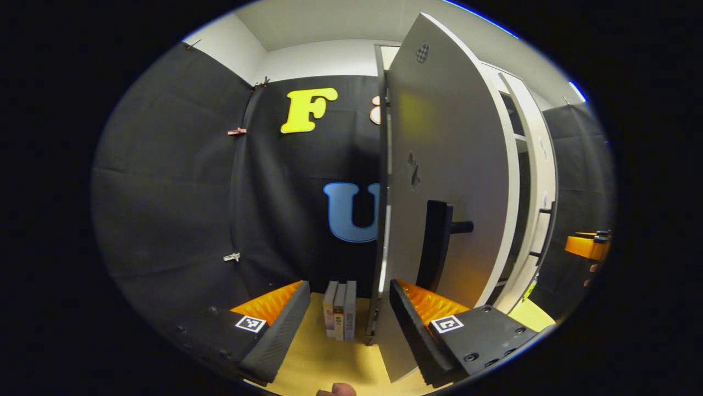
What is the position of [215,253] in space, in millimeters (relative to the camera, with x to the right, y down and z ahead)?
(-616, 274, 584)

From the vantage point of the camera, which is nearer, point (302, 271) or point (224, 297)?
point (224, 297)

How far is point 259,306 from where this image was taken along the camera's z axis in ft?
0.280

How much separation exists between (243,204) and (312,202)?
0.367 metres

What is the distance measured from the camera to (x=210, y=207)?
0.587m

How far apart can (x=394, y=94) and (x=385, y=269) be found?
410mm

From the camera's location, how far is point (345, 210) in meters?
0.840

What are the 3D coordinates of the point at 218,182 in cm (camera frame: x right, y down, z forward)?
(-61.7, -9.3, 64.0)

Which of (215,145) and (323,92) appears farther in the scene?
(323,92)

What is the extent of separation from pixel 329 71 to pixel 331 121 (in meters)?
0.464

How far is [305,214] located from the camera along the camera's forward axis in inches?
33.18

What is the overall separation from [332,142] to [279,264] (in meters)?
0.779

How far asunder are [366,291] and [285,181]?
0.790 m

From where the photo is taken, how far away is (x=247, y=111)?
75.3 centimetres

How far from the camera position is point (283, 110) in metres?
0.803

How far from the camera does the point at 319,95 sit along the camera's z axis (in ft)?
2.660

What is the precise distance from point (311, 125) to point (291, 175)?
12.18 inches

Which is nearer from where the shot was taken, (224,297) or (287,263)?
(224,297)

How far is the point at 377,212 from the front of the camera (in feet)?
2.726

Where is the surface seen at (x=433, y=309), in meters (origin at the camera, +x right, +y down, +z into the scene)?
(0.052, 0.079, 0.082)

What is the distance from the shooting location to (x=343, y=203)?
839 millimetres
